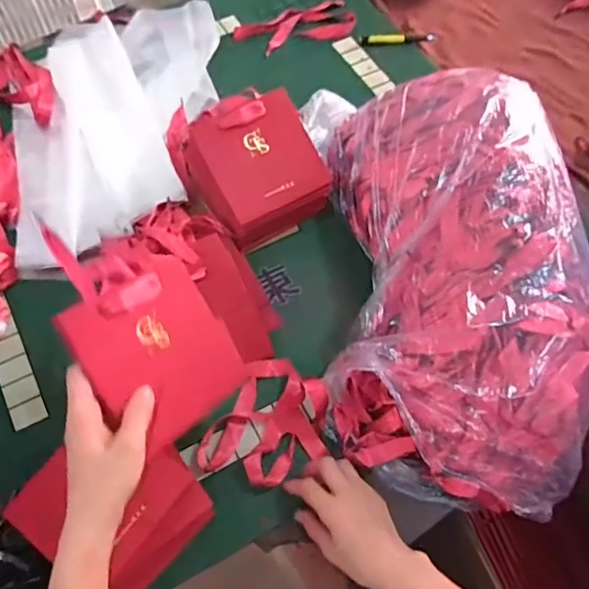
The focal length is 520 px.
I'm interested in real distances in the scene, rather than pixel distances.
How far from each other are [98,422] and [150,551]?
0.604 feet

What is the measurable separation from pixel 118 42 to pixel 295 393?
661 millimetres

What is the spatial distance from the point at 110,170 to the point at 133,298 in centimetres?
35.7

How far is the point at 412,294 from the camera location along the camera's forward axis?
58.3cm

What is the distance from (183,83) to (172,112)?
6.8cm

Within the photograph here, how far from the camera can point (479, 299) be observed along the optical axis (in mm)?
527

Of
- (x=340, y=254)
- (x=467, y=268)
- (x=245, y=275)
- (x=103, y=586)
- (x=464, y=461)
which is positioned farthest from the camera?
(x=340, y=254)

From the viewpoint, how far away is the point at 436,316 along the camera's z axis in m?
0.55

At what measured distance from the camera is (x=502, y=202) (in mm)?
564

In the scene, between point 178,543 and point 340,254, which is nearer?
point 178,543

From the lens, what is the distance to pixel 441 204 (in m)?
0.58

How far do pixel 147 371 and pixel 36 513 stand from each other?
20.8 centimetres

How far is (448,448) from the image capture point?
1.673 ft

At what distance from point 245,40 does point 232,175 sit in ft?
1.19

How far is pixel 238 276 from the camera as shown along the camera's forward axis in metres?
0.62

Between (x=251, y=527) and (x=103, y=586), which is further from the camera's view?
(x=251, y=527)

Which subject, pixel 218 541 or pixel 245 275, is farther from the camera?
pixel 245 275

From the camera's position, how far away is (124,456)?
387 mm

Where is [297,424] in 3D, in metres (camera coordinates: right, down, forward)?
(0.003, 0.150, 0.584)

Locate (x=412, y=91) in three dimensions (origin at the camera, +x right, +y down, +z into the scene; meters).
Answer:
(0.148, -0.251, 0.676)

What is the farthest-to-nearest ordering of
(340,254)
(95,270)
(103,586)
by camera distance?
(340,254) > (95,270) > (103,586)

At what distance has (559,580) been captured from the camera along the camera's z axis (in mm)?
841

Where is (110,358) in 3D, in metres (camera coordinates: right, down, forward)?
(-0.152, 0.054, 0.422)
